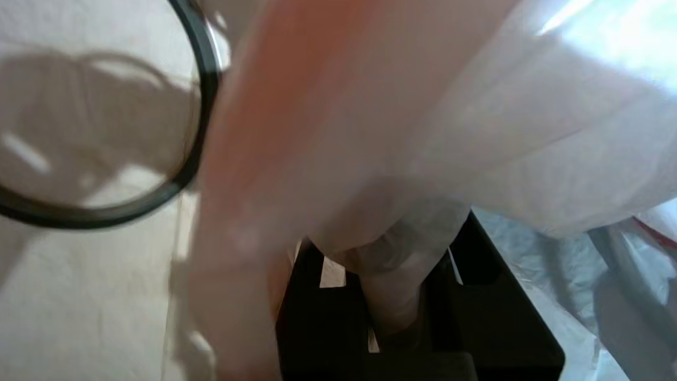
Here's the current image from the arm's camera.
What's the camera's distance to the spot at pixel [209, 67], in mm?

316 mm

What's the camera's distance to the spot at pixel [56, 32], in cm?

30.8 cm

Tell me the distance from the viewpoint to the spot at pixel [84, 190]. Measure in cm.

36.2 cm

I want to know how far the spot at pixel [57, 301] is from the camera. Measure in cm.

41.0 cm

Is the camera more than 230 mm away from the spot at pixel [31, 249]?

yes

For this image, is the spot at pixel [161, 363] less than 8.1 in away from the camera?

no

